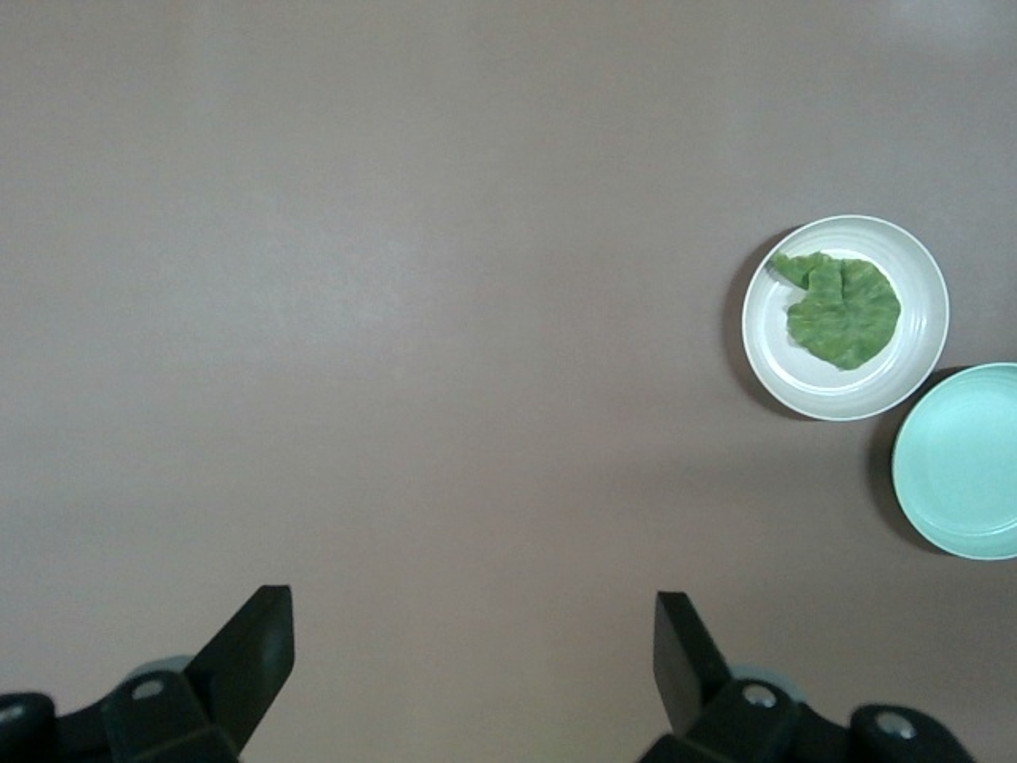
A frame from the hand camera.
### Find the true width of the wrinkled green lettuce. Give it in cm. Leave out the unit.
11.0

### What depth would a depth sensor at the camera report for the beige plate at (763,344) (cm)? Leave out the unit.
60.9

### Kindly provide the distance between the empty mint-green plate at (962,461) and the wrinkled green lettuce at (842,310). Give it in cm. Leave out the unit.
20.3

